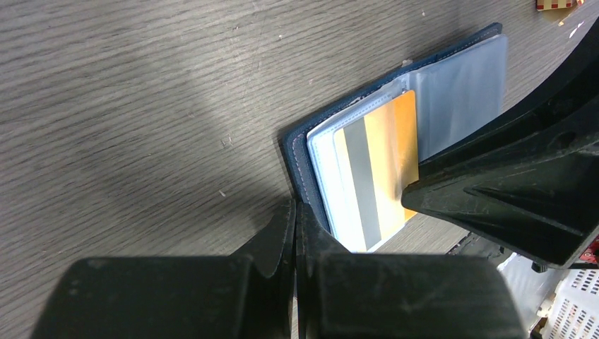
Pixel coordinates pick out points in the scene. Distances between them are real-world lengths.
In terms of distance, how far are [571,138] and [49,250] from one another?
0.193m

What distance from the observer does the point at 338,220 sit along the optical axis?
0.528ft

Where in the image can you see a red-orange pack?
(558, 5)

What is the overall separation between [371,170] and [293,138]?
2.01 inches

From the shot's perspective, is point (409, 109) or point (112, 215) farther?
point (409, 109)

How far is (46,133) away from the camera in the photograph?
0.088 meters

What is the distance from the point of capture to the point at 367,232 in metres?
0.178

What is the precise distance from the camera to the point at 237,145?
12.4 cm

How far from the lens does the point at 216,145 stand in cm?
11.9

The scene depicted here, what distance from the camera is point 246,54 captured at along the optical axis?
0.114 metres

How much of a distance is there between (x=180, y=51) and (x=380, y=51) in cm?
9.6

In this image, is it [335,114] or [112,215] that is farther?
[335,114]

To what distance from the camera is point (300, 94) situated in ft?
0.436

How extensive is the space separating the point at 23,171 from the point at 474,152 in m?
0.195

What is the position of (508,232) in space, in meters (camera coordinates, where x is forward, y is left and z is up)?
(0.157, -0.109, -0.032)

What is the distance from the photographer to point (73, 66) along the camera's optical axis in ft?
0.283

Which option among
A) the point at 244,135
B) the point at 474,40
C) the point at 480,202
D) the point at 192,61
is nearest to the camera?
the point at 192,61

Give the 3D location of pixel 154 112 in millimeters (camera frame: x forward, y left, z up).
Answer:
(103, 49, 19)
